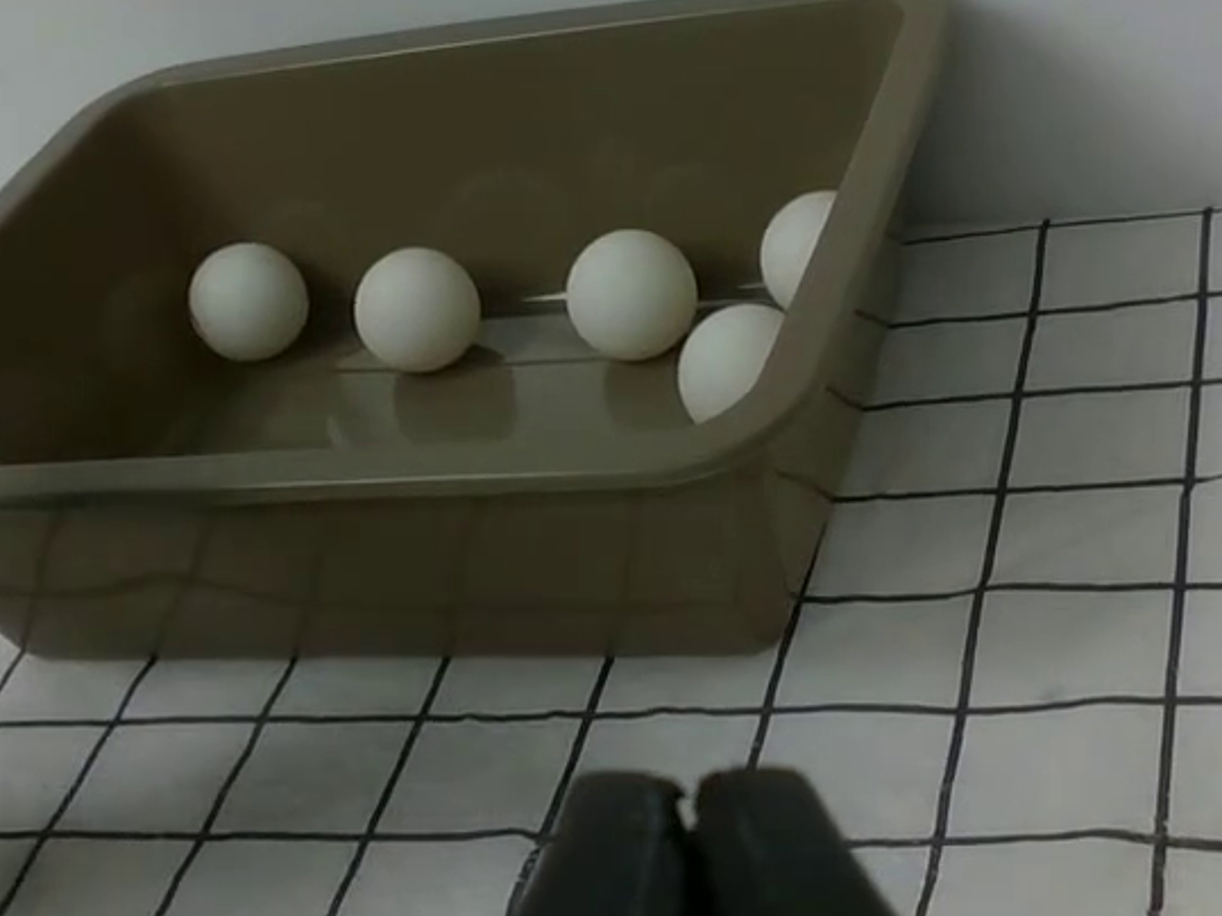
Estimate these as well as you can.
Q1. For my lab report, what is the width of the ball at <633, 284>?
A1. 3.8 centimetres

